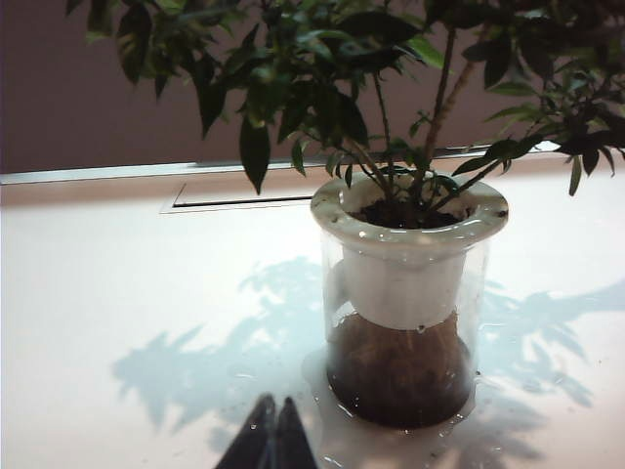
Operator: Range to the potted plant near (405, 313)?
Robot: 0.251 meters
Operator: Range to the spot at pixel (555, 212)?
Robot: 0.550 meters
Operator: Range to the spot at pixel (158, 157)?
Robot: 0.731 meters
